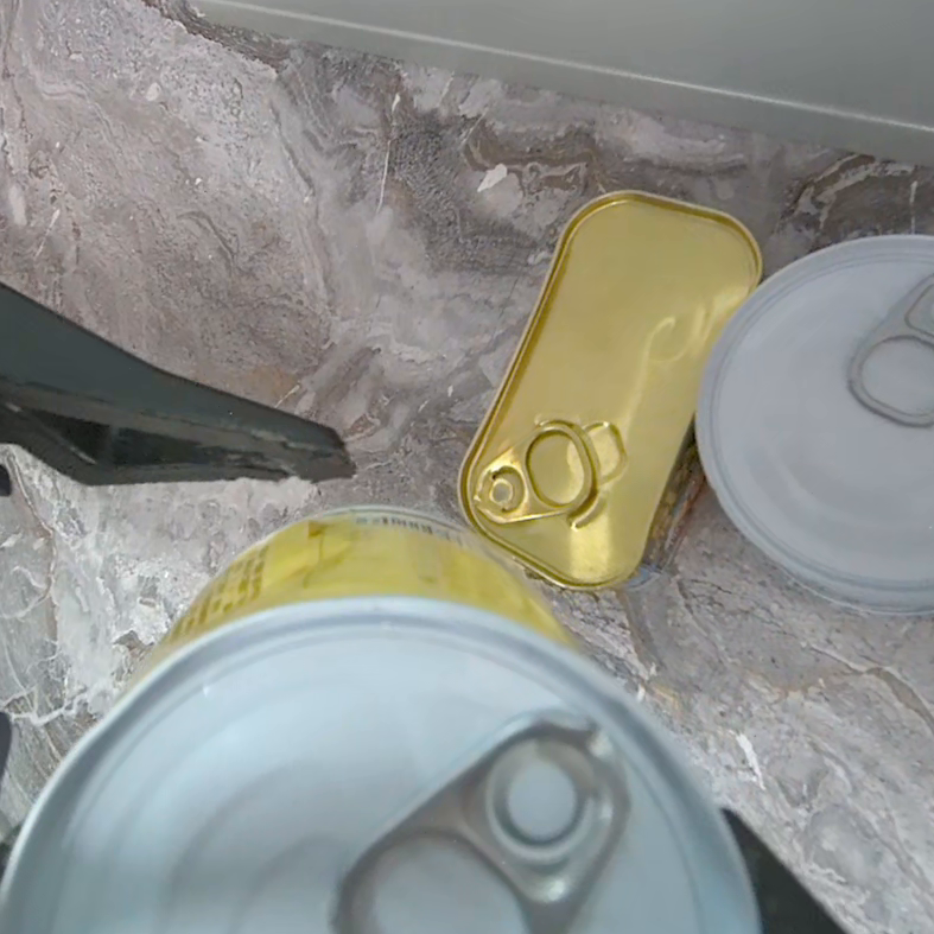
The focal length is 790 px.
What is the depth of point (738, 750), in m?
0.223
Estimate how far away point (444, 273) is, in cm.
30.7
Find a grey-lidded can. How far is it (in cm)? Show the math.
Location: (374, 889)
Edge pixels: (27, 820), (720, 820)
Apparent span = 720 - 27 = 693 px
True span ≈ 6.7 cm
Depth = focal length × true span / apparent span = 790 × 6.7 / 693 = 7.6 cm
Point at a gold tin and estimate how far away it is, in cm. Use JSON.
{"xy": [588, 425], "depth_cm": 21.7}
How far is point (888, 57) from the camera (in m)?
0.196
